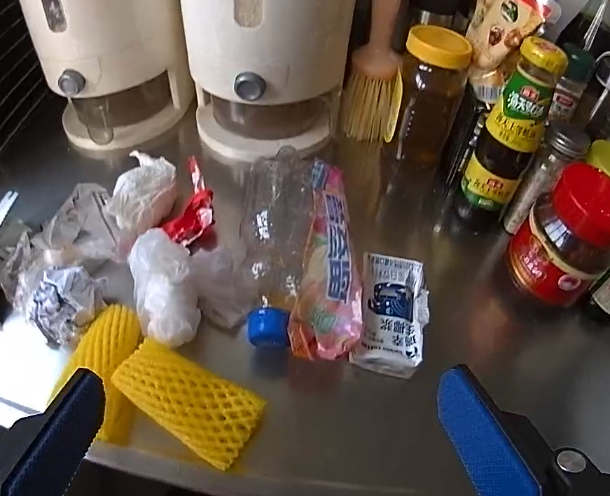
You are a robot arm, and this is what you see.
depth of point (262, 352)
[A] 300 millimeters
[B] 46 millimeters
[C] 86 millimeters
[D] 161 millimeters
A

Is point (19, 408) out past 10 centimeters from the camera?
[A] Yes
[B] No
A

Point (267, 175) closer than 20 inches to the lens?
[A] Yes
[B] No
A

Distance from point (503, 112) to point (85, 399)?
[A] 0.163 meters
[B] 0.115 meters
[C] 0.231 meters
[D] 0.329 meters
D

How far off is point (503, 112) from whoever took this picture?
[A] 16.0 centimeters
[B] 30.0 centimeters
B

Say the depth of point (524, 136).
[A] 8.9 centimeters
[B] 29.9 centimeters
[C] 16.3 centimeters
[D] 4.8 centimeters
B

